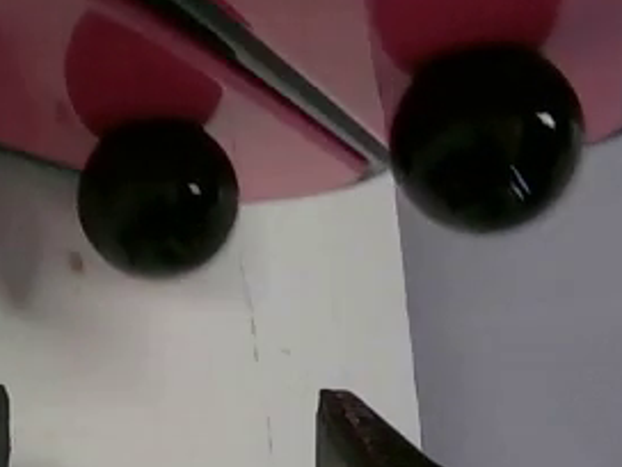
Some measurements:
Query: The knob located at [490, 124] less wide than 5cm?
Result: yes
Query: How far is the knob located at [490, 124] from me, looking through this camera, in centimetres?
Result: 13.8
